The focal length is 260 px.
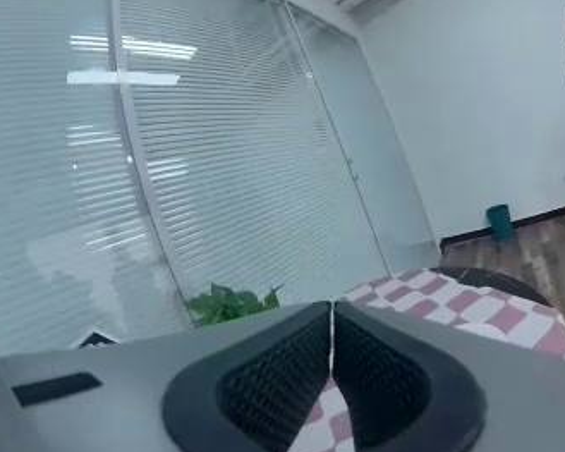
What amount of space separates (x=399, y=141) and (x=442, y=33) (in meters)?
1.20

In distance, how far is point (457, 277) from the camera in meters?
0.66

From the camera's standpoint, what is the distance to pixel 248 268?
918mm

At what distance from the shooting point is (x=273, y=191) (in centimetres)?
106.6

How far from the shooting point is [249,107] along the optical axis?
41.35 inches

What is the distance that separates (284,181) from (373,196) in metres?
0.78

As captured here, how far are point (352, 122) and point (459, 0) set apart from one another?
1.81 meters

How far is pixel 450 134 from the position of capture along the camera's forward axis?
2052mm

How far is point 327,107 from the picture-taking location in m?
1.47

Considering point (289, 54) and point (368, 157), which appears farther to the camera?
point (368, 157)

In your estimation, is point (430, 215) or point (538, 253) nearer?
point (538, 253)

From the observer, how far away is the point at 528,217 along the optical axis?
1.83 m

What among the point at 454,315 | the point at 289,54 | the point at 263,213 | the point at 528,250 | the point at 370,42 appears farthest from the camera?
the point at 370,42

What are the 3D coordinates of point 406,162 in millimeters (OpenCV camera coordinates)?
(1188, -595, 2253)

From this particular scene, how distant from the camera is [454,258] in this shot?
84.81 inches

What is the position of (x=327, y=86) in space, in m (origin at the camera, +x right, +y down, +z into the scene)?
(0.273, -0.914, 1.528)

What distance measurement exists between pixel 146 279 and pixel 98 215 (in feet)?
0.68

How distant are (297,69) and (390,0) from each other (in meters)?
1.84

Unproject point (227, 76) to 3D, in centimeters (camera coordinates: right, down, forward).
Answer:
(-25.5, -61.9, 99.2)

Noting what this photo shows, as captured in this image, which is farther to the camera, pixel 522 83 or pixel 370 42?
pixel 370 42

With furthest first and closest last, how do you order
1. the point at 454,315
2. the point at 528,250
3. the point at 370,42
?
the point at 370,42, the point at 528,250, the point at 454,315

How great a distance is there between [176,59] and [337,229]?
3.411 ft

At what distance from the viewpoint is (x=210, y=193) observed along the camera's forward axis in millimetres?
874
